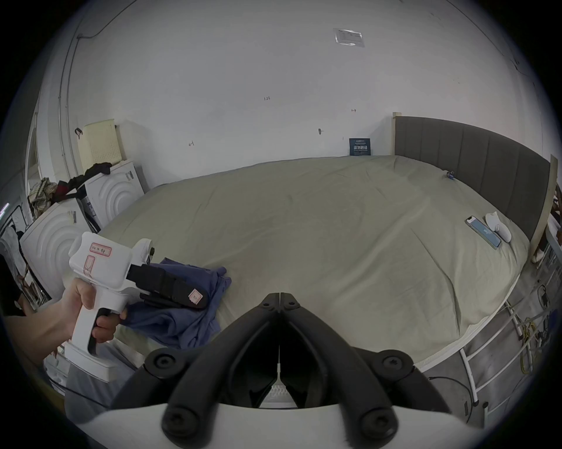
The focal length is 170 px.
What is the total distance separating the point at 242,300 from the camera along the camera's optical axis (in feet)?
0.809

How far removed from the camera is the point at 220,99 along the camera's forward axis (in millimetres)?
919

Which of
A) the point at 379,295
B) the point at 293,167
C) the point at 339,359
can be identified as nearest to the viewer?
the point at 339,359

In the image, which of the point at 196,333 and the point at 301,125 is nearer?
the point at 196,333

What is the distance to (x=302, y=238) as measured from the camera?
353mm

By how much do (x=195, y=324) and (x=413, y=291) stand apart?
342mm

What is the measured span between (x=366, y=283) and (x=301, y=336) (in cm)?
22.1

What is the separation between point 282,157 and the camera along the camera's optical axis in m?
1.159

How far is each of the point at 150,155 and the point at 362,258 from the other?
170.8 cm

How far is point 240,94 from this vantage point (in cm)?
90.5

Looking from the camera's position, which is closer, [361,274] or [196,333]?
[196,333]

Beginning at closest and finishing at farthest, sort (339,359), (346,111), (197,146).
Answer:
(339,359), (346,111), (197,146)

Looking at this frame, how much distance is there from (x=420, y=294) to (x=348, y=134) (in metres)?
1.182

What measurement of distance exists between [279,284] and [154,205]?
2.819 feet

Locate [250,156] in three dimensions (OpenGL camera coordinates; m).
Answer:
(-0.228, 0.505, -1.155)

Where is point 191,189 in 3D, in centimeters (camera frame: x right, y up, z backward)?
(-49.1, 19.4, -81.6)

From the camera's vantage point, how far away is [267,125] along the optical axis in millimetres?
1032

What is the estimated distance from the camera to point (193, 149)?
3.647 ft

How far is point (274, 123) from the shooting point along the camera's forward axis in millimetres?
1025

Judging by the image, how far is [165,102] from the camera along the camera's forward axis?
87.3 centimetres

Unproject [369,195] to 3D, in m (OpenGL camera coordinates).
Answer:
(0.279, 0.091, -0.471)

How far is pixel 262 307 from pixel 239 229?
0.342 m

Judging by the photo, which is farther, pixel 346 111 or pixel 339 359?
pixel 346 111
